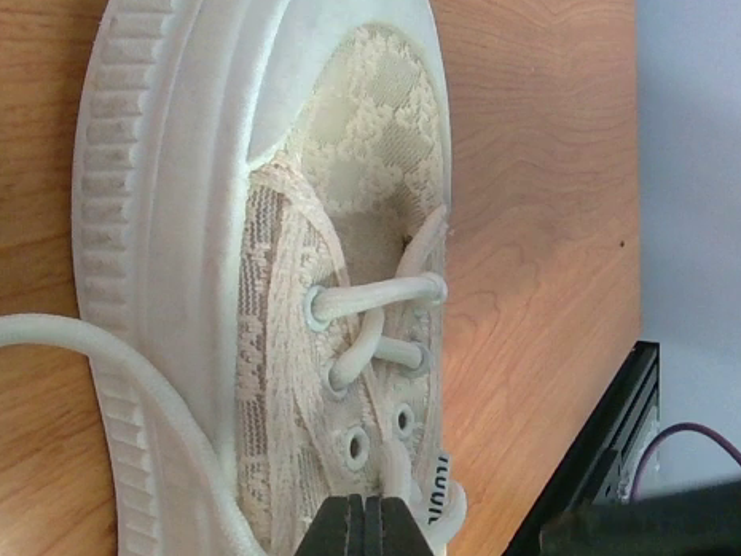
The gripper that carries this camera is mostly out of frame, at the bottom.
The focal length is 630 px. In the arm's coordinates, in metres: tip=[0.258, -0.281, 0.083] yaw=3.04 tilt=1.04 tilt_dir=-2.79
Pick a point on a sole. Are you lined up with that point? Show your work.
Sole: at (219, 32)
Spot straight below the gripper: (223, 496)
Error right in the picture ~ 0.002 m
Error up in the picture ~ 0.084 m
Picture right, in the arm's axes = (cos(yaw), sin(yaw)) = (cos(3.04), sin(3.04)) = (-0.995, 0.101)
Picture up, in the arm's axes = (-sin(yaw), cos(yaw)) = (-0.101, -0.995)
Move = error right * picture right + error up * picture up = 0.002 * (-0.995, 0.101) + 0.084 * (-0.101, -0.995) = (-0.010, -0.083) m
Goal = tip + move = (0.258, -0.281) + (-0.010, -0.083) = (0.248, -0.364) m
Distance to move = sqrt((-0.010)**2 + (-0.083)**2) = 0.084 m
Lined up (within 0.02 m)? 0.084 >= 0.02, so no
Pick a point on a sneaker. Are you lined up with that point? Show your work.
Sneaker: at (262, 171)
Spot straight below the gripper: (223, 496)
Error right in the picture ~ 0.006 m
Error up in the picture ~ 0.059 m
Picture right, in the arm's axes = (cos(yaw), sin(yaw)) = (cos(3.04), sin(3.04)) = (-0.995, 0.101)
Picture up, in the arm's axes = (-sin(yaw), cos(yaw)) = (-0.101, -0.995)
Move = error right * picture right + error up * picture up = 0.006 * (-0.995, 0.101) + 0.059 * (-0.101, -0.995) = (-0.012, -0.058) m
Goal = tip + move = (0.258, -0.281) + (-0.012, -0.058) = (0.246, -0.339) m
Distance to move = sqrt((-0.012)**2 + (-0.058)**2) = 0.059 m
Lined up (within 0.02 m)? 0.059 >= 0.02, so no
